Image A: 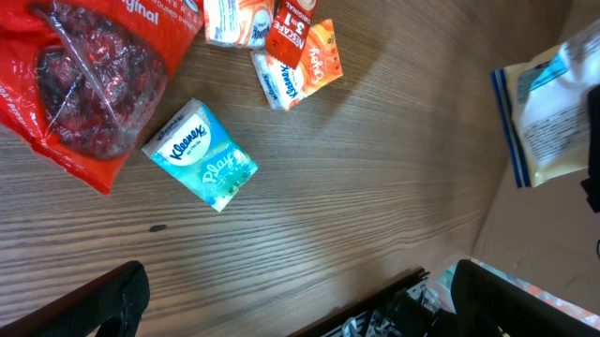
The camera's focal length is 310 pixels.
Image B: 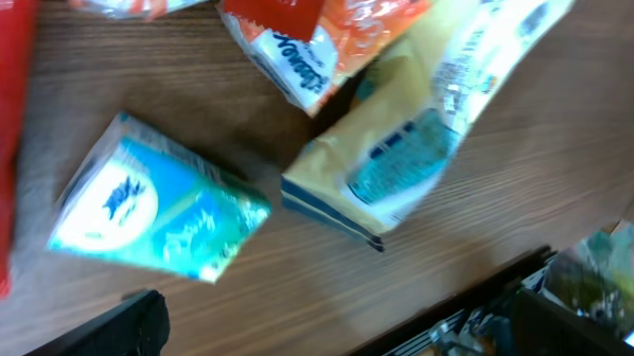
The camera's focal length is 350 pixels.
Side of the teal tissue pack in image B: left.
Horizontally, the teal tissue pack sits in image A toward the left.
